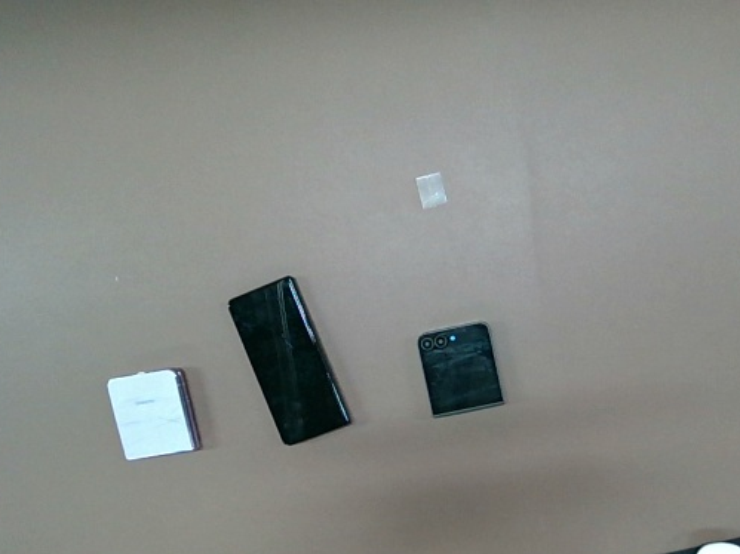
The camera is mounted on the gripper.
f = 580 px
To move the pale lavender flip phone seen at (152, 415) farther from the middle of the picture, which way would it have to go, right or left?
left
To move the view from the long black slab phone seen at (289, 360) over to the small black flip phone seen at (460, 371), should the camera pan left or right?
right
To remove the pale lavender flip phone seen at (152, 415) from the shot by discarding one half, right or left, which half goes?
left
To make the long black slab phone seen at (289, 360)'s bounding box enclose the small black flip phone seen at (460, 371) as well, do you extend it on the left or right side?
right
